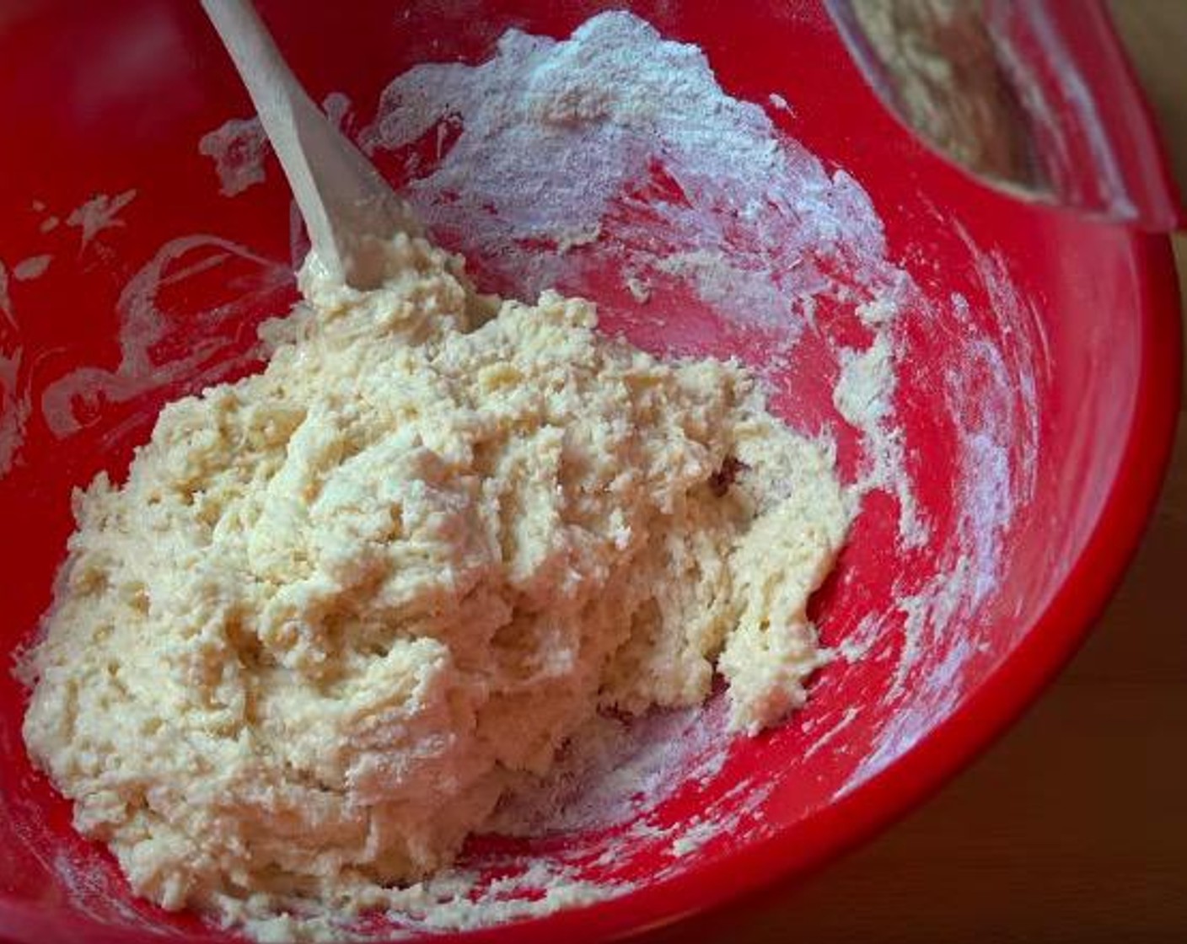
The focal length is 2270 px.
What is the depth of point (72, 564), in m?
0.517
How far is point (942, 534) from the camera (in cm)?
48.2
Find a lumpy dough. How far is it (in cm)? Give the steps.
Pixel: (410, 587)
Opposite edges: (29, 747), (783, 426)
Size in pixels = √((783 − 29)² + (747 − 426)²) = 819 px
Actual size ≈ 18.0 cm
Distance from the camera = focal length × actual size ÷ size in pixels = 2270 × 18.0 ÷ 819 = 49.9 cm
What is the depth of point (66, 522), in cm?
52.3
